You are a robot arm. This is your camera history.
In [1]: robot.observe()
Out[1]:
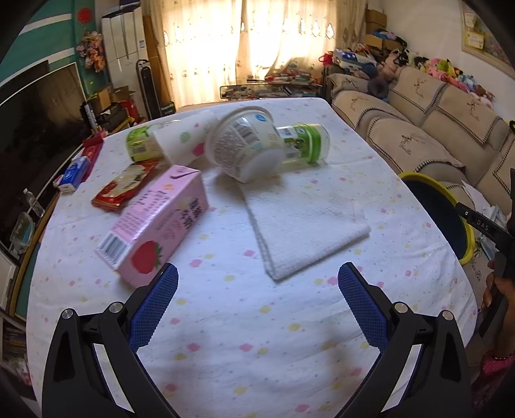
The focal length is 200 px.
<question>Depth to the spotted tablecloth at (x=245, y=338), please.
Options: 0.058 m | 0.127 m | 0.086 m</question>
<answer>0.127 m</answer>
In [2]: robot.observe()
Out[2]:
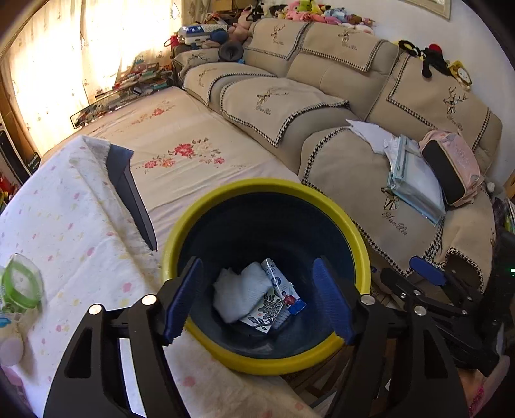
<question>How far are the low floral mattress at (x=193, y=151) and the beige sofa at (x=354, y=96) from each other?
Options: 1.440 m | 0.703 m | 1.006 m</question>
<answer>1.006 m</answer>
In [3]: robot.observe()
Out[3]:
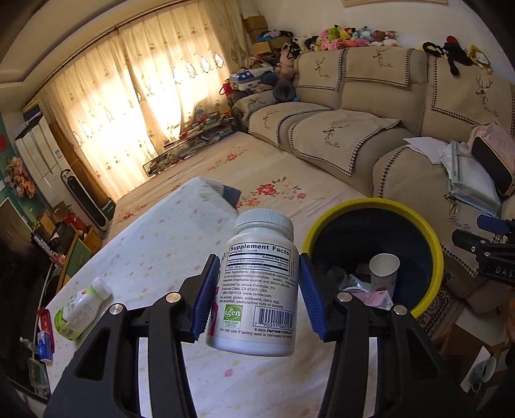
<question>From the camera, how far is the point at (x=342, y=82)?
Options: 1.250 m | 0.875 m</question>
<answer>1.250 m</answer>
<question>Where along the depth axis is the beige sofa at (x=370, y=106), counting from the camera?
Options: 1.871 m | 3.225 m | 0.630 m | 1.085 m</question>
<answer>1.085 m</answer>
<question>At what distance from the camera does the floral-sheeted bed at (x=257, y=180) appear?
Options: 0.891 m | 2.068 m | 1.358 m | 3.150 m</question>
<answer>1.358 m</answer>
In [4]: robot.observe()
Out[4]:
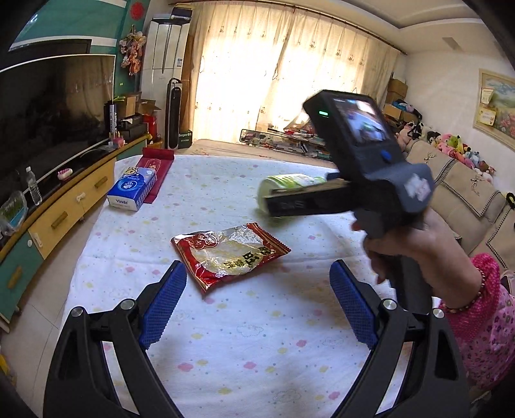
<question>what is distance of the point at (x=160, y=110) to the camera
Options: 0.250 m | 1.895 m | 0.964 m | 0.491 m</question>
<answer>1.895 m</answer>
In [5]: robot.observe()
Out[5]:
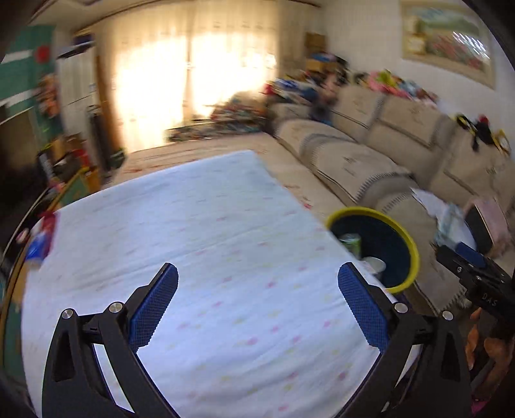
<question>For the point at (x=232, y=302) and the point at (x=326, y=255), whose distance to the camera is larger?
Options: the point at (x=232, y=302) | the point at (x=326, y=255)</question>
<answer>the point at (x=326, y=255)</answer>
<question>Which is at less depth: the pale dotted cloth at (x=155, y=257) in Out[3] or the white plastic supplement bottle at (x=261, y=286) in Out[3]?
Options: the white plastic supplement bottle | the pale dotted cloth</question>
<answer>the white plastic supplement bottle</answer>
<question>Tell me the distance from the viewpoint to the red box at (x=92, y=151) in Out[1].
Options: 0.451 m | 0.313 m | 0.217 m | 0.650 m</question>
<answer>0.313 m</answer>
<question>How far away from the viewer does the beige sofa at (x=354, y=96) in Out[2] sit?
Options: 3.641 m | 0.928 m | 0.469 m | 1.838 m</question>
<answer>0.928 m</answer>
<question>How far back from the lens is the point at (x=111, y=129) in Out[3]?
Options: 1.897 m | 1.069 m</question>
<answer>1.897 m</answer>
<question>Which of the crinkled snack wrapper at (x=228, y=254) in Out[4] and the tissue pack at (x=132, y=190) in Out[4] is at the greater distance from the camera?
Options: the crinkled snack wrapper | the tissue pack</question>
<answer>the tissue pack</answer>
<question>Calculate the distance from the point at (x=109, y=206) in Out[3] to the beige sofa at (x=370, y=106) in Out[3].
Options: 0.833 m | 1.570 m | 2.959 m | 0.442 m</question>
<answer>2.959 m</answer>
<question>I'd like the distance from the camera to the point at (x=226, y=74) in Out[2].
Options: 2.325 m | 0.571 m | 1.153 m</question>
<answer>1.153 m</answer>
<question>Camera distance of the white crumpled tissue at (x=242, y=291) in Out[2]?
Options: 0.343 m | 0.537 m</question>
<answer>0.343 m</answer>
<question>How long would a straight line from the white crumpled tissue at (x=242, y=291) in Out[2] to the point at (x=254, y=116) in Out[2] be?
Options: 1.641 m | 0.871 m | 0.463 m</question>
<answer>0.871 m</answer>
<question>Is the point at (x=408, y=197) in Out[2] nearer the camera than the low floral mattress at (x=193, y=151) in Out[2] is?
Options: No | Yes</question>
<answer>Yes</answer>
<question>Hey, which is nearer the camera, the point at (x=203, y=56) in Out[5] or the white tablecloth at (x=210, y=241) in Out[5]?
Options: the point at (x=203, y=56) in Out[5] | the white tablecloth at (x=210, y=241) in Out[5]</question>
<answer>the white tablecloth at (x=210, y=241) in Out[5]</answer>
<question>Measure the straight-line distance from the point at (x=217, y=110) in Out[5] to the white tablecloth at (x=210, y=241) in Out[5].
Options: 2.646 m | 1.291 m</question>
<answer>2.646 m</answer>
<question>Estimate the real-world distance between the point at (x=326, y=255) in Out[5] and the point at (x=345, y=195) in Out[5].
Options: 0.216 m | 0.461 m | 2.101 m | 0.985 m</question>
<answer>0.985 m</answer>
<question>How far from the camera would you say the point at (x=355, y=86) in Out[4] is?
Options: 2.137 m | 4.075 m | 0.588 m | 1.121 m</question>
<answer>2.137 m</answer>
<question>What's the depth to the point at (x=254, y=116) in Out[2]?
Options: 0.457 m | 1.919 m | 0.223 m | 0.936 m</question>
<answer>0.936 m</answer>
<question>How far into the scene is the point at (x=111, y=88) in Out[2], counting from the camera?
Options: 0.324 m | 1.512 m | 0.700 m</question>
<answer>1.512 m</answer>
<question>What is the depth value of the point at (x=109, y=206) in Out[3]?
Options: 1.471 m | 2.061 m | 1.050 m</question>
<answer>2.061 m</answer>
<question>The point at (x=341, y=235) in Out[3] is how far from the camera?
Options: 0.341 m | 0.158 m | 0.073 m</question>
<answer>0.341 m</answer>
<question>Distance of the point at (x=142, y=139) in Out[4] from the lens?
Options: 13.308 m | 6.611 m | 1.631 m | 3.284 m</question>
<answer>1.631 m</answer>
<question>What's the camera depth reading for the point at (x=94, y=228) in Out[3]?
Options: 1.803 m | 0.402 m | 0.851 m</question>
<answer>1.803 m</answer>
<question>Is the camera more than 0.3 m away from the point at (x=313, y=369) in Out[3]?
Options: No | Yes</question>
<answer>No</answer>
